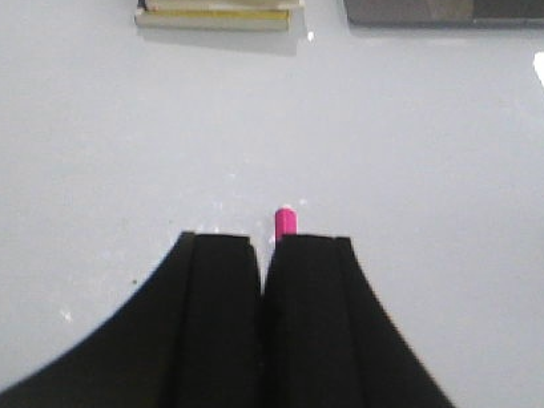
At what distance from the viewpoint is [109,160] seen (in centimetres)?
52.1

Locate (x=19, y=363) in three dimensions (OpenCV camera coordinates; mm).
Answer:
(-155, 97, 414)

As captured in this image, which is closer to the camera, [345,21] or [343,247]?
[343,247]

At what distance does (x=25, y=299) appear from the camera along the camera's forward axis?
0.442m

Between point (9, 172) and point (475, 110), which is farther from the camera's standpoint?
point (475, 110)

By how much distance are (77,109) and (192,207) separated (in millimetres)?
150

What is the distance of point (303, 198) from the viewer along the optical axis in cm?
50.4

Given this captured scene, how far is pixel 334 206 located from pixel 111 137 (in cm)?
19.3

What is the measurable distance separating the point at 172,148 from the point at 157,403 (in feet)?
1.547

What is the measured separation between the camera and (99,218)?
19.08 inches

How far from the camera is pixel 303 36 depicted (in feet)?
2.070

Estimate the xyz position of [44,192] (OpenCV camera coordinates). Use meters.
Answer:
(-0.173, -0.009, 0.499)

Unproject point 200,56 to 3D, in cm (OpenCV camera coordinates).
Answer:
(-6.8, -14.0, 60.7)

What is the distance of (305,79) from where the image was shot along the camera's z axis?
592 millimetres

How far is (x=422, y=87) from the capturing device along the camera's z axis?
59.1 centimetres

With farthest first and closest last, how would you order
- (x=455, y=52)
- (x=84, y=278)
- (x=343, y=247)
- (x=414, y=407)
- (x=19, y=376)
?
(x=455, y=52), (x=84, y=278), (x=19, y=376), (x=343, y=247), (x=414, y=407)

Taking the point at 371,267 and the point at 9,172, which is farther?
the point at 9,172

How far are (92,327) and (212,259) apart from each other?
0.347m

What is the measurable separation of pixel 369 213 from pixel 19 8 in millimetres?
413

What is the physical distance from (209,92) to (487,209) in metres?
0.254

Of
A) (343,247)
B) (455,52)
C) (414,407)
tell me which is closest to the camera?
(414,407)

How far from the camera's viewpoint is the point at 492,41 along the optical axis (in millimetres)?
635

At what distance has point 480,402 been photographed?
413 millimetres
